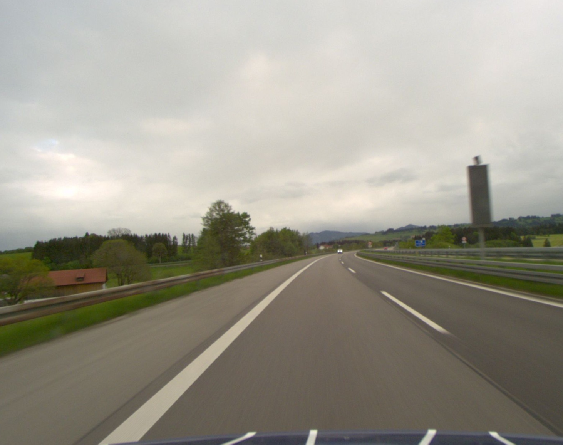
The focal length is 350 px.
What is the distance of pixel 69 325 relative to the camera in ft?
25.7

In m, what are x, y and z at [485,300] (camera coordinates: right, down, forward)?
(6.37, 2.42, 10.20)

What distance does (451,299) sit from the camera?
10.7 metres

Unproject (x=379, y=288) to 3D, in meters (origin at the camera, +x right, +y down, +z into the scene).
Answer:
(4.32, 2.86, 14.73)

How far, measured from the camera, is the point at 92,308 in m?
8.35

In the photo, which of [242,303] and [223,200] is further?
[223,200]

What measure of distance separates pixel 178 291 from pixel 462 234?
220ft

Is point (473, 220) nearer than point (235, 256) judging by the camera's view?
Yes

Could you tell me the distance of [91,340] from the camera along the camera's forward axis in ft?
23.5

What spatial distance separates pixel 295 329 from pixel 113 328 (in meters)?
4.40

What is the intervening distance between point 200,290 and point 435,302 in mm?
9559

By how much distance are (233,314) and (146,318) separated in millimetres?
2275

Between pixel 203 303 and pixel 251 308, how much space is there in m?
2.38

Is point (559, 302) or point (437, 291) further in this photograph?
point (437, 291)

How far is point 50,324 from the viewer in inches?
306

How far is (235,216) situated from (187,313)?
106 feet

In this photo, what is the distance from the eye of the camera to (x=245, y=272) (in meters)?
24.6

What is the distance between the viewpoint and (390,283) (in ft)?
53.7

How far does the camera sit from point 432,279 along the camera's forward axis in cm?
1781

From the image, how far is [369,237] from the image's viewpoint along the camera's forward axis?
69.9 m

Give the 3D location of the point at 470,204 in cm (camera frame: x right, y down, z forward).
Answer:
(979, -95, 1739)

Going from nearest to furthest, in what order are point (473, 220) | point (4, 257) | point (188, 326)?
point (188, 326)
point (473, 220)
point (4, 257)

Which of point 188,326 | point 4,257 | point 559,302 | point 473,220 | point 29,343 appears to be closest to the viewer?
point 29,343
